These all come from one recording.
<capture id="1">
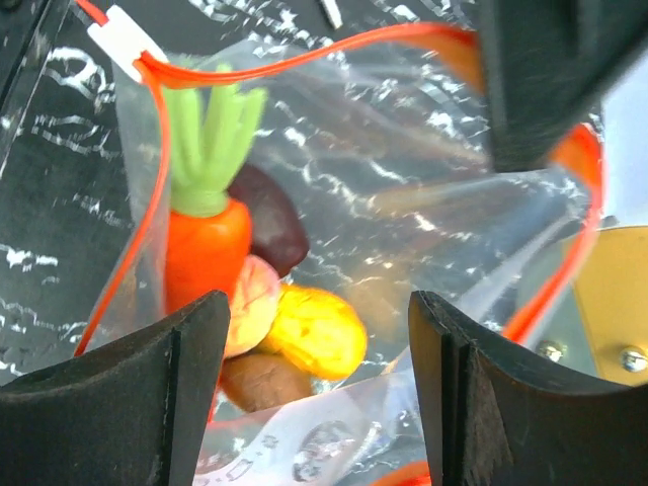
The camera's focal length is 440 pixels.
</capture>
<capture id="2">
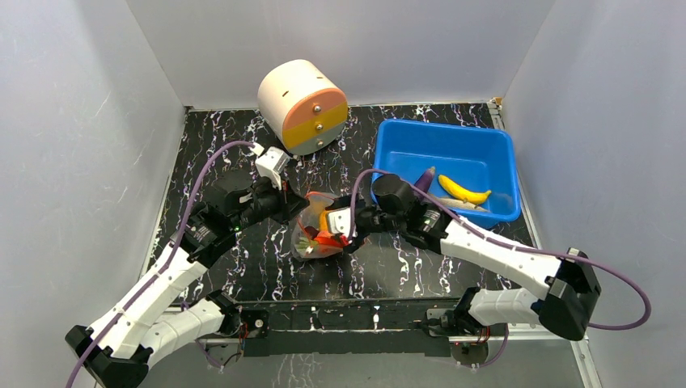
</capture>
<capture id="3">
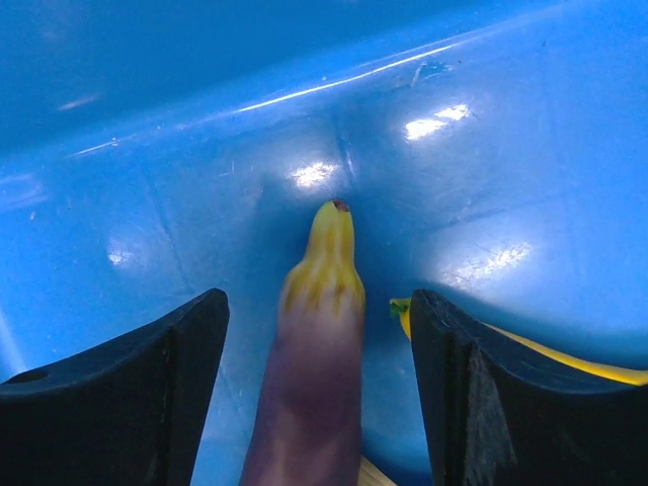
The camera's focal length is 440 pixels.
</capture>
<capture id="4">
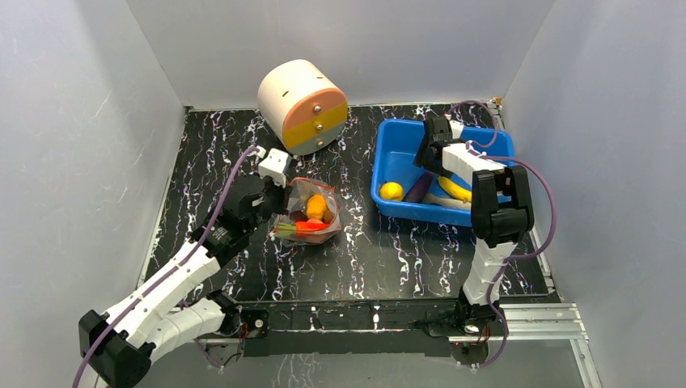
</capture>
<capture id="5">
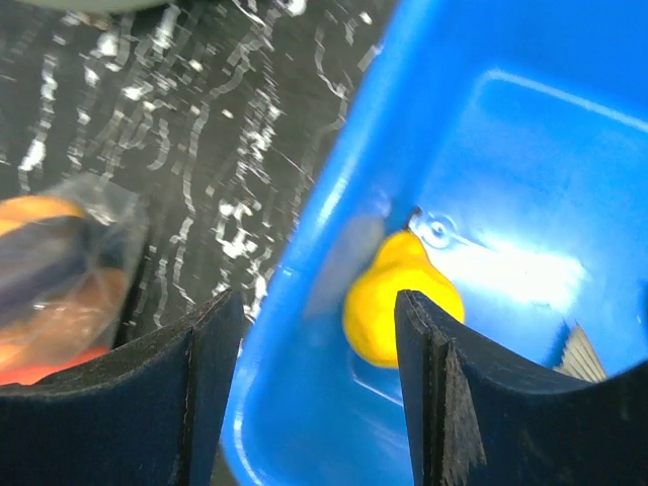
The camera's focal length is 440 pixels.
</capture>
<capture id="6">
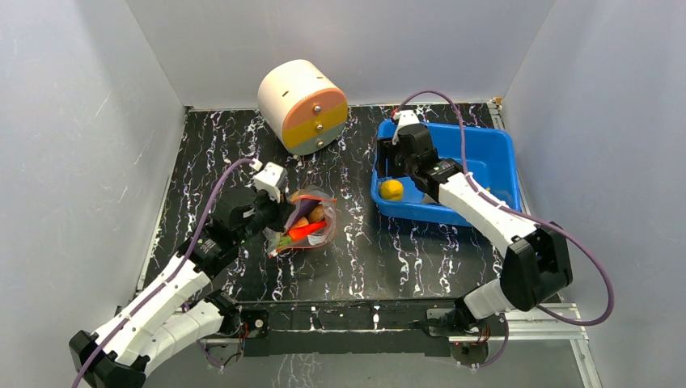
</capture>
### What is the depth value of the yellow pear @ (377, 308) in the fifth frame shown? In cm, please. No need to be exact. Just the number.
23

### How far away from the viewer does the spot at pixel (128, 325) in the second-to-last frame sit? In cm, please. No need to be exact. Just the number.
34

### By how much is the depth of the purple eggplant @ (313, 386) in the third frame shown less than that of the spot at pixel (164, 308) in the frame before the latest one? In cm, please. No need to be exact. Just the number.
19

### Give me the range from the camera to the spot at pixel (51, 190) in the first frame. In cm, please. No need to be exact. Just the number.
29

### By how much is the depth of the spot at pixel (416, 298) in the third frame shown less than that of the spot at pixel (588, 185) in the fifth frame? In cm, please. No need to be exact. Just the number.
15

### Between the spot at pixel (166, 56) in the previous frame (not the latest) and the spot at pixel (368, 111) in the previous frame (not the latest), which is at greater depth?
spot at pixel (166, 56) in the previous frame (not the latest)

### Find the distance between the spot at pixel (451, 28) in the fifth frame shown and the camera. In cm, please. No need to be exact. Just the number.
22

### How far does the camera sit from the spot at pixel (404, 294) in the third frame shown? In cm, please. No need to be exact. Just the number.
17

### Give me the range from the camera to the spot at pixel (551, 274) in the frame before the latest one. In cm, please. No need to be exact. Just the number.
28

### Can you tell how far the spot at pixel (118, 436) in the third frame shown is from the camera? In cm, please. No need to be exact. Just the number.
8

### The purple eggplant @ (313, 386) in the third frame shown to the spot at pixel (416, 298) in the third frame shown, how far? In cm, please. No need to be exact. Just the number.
5

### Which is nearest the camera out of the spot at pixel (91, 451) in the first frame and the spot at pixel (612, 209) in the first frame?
spot at pixel (91, 451) in the first frame

